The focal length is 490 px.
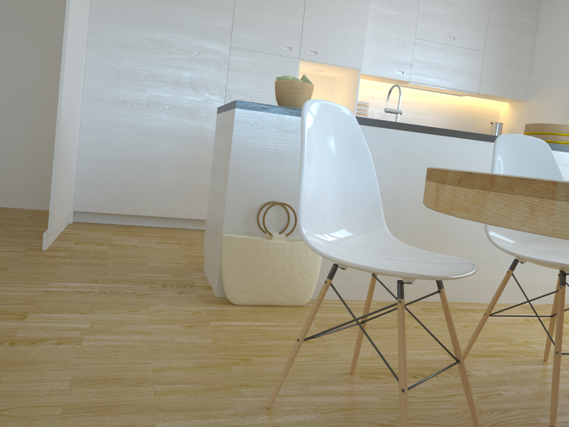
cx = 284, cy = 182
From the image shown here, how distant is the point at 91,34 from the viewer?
148 inches

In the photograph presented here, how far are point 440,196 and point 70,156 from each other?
3.23 metres

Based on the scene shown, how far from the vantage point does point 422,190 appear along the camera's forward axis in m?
2.64

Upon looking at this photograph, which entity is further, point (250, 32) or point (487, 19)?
point (487, 19)

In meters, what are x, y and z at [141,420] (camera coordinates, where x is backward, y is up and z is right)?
(-1.27, -0.61, -0.37)

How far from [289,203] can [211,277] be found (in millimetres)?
565

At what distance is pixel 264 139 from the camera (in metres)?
2.38

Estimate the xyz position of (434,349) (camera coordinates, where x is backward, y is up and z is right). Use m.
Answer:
(-1.99, -0.68, 0.61)

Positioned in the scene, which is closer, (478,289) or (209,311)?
(209,311)

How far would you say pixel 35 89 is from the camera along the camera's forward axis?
4242mm

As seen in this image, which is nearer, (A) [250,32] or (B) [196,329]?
(B) [196,329]

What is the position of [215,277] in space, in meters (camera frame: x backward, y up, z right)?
(-2.45, -0.47, -0.34)

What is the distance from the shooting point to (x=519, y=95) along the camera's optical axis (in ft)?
16.9

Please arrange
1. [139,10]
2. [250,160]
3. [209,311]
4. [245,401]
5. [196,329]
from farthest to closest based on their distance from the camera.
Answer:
[139,10] > [250,160] > [209,311] > [196,329] > [245,401]

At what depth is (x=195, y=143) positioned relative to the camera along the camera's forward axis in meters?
4.06

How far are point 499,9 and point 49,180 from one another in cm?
464

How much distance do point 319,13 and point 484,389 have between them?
11.1 ft

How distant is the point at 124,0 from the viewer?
382cm

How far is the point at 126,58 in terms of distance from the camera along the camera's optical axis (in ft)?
12.7

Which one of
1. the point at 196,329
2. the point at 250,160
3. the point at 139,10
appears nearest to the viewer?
the point at 196,329

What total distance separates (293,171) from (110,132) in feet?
6.71

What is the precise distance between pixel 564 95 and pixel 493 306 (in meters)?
3.70

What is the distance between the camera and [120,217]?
4033mm
